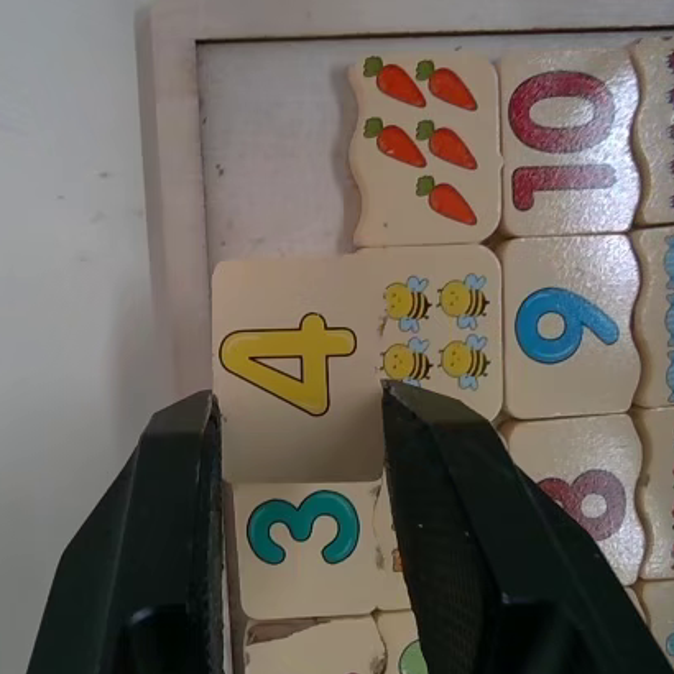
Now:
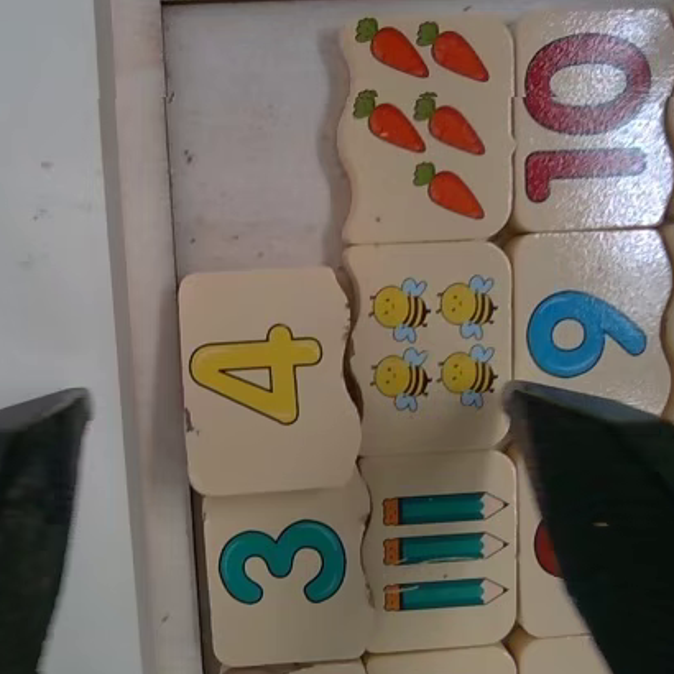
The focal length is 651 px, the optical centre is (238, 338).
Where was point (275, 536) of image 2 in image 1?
[296, 504]
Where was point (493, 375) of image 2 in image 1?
[487, 361]
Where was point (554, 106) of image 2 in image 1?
[536, 128]
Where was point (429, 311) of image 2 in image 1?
[430, 305]
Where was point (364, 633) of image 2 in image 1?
[374, 592]
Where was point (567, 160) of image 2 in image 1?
[548, 174]
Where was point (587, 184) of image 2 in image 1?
[566, 195]
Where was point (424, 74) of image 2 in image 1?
[422, 104]
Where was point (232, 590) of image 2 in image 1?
[258, 552]
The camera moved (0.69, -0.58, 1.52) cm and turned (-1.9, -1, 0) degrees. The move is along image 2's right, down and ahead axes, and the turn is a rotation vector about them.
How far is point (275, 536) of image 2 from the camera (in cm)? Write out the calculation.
Same point in image 1: (296, 504)
Lens distortion: small
Corrected for the turn = (296, 504) rotated by (1.9, 1, 0) degrees = (307, 481)
Parallax in y = 481 - 536 = -55 px
Pixels from centre = 481 - 338 = 143 px
Depth = (focal length * move down - pixels from centre * move ahead) / parallax = (651 * (-0.58) - 143 * 1.52) / (-55) = (-377.58 - 217.36) / (-55) = -594.94 / (-55) = 10.8 cm
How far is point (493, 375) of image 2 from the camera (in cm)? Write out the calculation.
Same point in image 1: (487, 361)
Lens distortion: small
Corrected for the turn = (487, 361) rotated by (1.9, 1, 0) degrees = (500, 339)
Parallax in y = 339 - 375 = -36 px
Pixels from centre = 339 - 338 = 1 px
Depth = (focal length * move down - pixels from centre * move ahead) / parallax = (651 * (-0.58) - 1 * 1.52) / (-36) = (-377.58 - 1.52) / (-36) = -379.1 / (-36) = 10.5 cm
